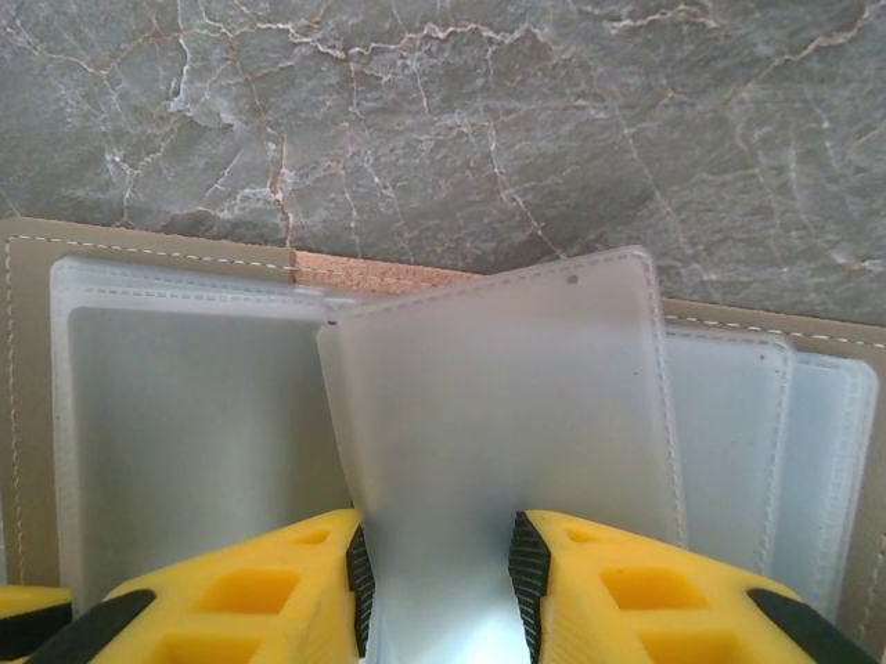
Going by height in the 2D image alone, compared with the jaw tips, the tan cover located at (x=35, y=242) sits higher.
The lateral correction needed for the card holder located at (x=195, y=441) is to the left.
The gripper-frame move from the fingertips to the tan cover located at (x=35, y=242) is 83 mm left, 41 mm up and 35 mm forward.
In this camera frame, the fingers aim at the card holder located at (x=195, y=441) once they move up.
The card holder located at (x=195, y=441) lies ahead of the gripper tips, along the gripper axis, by 9 mm.
